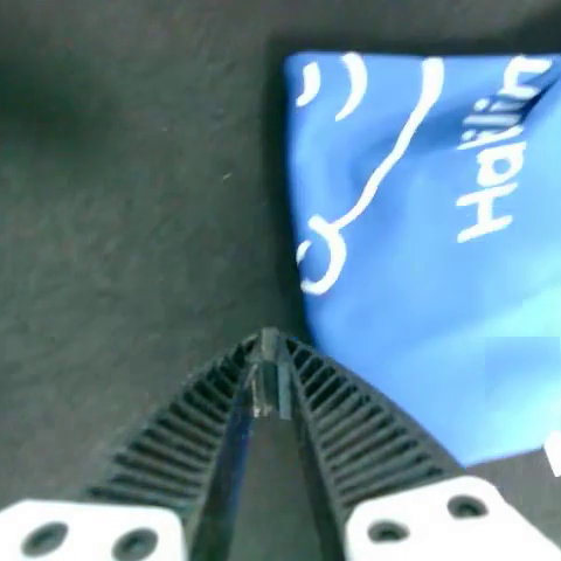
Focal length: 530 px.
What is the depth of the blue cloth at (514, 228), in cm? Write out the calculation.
Actual span ~ 12.8 cm
Edges: (492, 56), (542, 442)
Span in pixels = sqrt((542 - 492)**2 + (442 - 56)**2) = 389 px
Depth = focal length * actual span / span in pixels = 530 * 12.8 / 389 = 17.4 cm
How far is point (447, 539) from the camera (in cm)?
7.0
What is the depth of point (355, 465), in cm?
8.5
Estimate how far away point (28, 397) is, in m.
0.203
